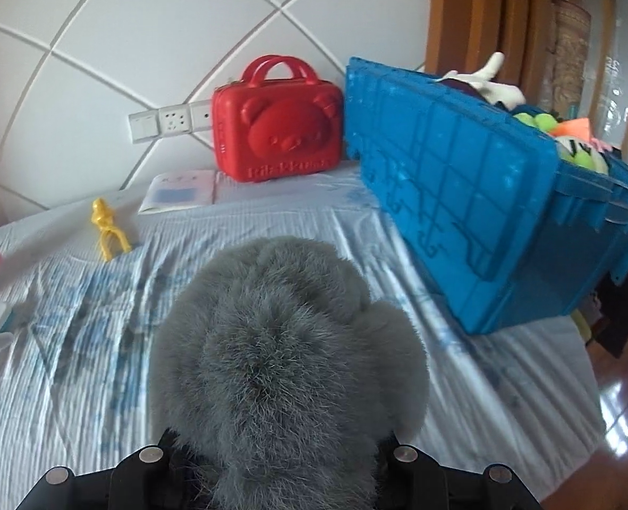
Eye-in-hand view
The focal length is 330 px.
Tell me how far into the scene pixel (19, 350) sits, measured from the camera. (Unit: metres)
0.339m
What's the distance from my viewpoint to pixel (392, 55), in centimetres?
85.7cm
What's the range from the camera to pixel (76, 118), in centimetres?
64.7cm
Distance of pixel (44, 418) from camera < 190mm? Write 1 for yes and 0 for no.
0
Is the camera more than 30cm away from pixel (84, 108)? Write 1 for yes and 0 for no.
1
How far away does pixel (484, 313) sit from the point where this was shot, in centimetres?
40.0cm
